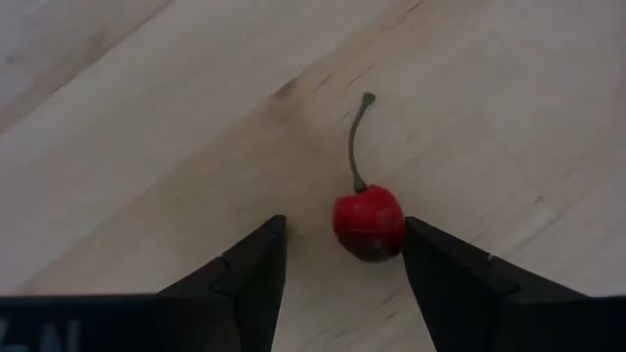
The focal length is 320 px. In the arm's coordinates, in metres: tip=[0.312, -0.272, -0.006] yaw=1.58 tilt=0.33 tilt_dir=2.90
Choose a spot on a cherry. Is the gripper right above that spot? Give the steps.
Cherry: at (369, 224)
Spot straight below the gripper: (344, 234)
Error right in the image ~ 0.006 m
Error up in the image ~ 0.005 m
Image right, in the arm's axes = (cos(yaw), sin(yaw)) = (cos(1.58), sin(1.58)) = (-0.009, 1.000)
Image up, in the arm's axes = (-sin(yaw), cos(yaw)) = (-1.000, -0.009)
Move = error right * image right + error up * image up = 0.006 * (-0.009, 1.000) + 0.005 * (-1.000, -0.009) = (-0.005, 0.006) m
Goal = tip + move = (0.312, -0.272) + (-0.005, 0.006) = (0.307, -0.266) m
Distance to move = sqrt((-0.005)**2 + 0.006**2) = 0.008 m
Lined up (within 0.02 m)? 0.008 < 0.02, so yes
